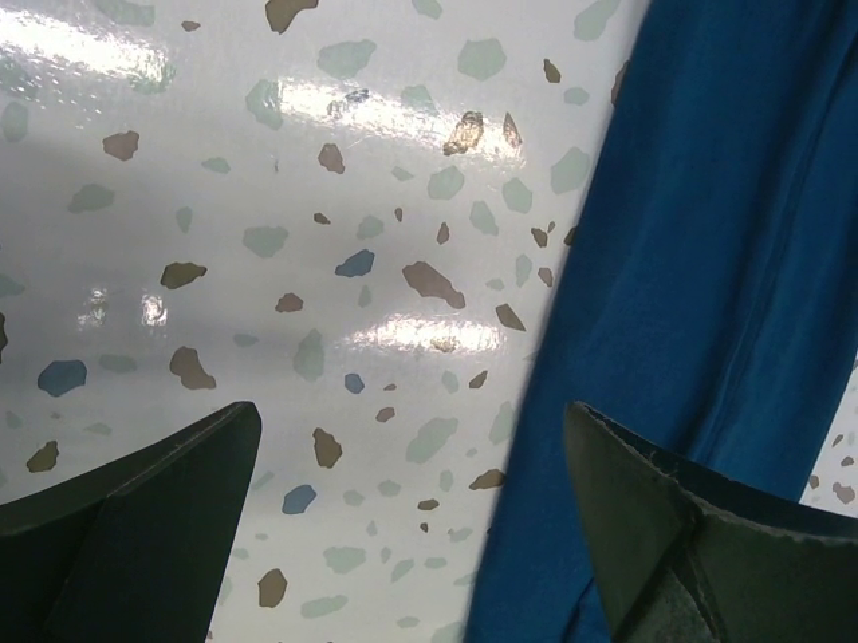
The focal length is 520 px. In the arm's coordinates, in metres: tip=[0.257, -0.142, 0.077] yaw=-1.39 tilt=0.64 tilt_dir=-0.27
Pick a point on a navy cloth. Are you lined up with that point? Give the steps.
Navy cloth: at (704, 315)
Where the gripper would land if it went straight down: (362, 341)
Gap right in the image ≈ 0.167 m
Gap up in the image ≈ 0.001 m
Image right, in the arm's axes = (cos(yaw), sin(yaw)) = (cos(-1.39), sin(-1.39)) = (0.180, -0.984)
Image up, in the arm's axes = (-sin(yaw), cos(yaw)) = (0.984, 0.180)
Move = gap right × image right + gap up × image up = 0.167 × (0.180, -0.984) + 0.001 × (0.984, 0.180) = (0.031, -0.164) m
New position = tip + move = (0.257, -0.142) + (0.031, -0.164) = (0.288, -0.306) m
Distance to move = √(0.031² + (-0.164)²) = 0.167 m
Lined up (within 0.02 m)? 0.167 ≥ 0.02, so no
